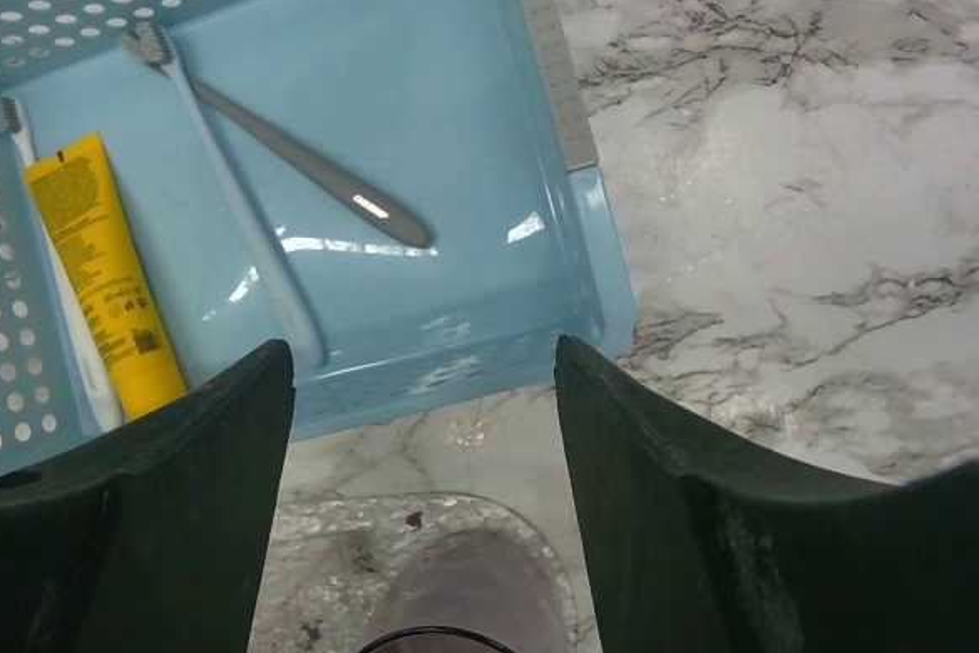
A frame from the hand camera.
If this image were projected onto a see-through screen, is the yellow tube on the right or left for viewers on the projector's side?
left
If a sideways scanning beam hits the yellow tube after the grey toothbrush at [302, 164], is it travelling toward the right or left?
left
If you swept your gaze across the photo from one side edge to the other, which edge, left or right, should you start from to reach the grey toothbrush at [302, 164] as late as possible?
right
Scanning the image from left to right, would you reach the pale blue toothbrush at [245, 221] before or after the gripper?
before
